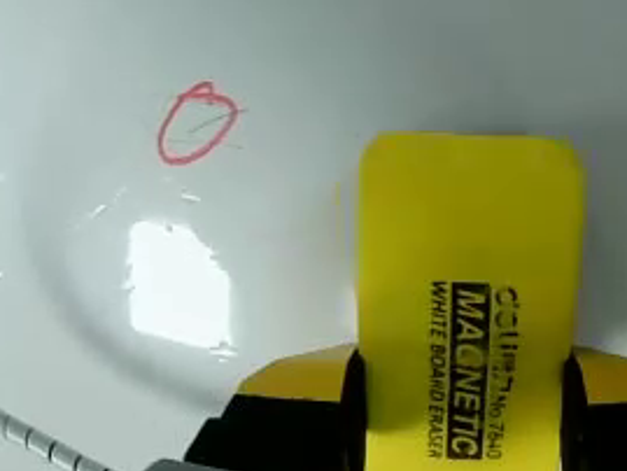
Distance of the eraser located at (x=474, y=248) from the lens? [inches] Somewhere near 3.6 inches.
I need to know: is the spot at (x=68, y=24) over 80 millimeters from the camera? Yes.
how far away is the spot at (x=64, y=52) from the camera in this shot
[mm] The camera is 162 millimeters from the spot at (x=64, y=52).
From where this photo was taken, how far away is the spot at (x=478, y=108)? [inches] Estimated at 5.1 inches.
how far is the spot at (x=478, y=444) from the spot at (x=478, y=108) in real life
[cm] The distance is about 8.9 centimeters.
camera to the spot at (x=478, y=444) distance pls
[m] About 0.097 meters.
